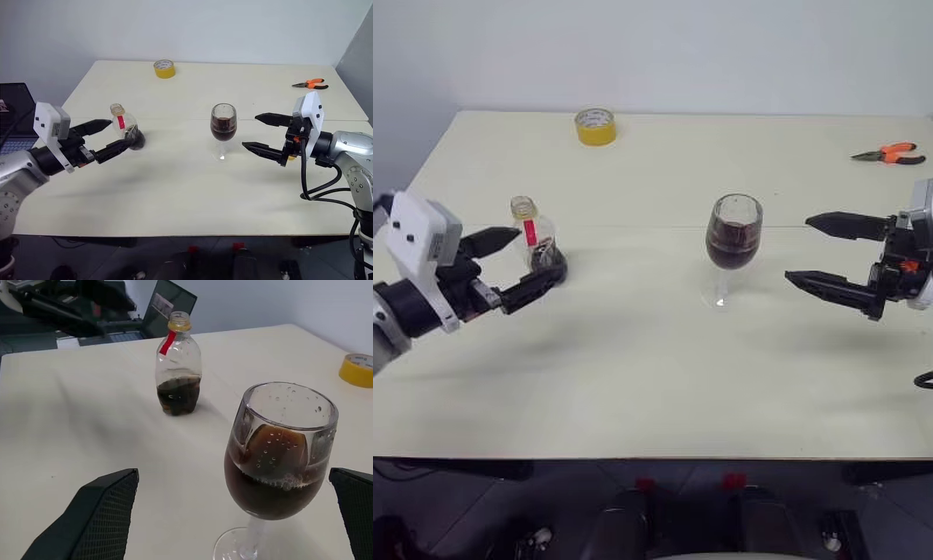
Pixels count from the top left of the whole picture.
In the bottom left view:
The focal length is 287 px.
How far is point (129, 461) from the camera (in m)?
0.391
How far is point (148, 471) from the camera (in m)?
0.377
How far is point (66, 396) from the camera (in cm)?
51.7
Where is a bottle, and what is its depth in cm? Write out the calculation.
Location: (177, 366)
Edges: (178, 311), (178, 415)
Size in pixels = 415 - 311 = 104 px
Real size ≈ 15.5 cm
Depth = focal length · real size / size in pixels = 287 · 15.5 / 104 = 42.8 cm
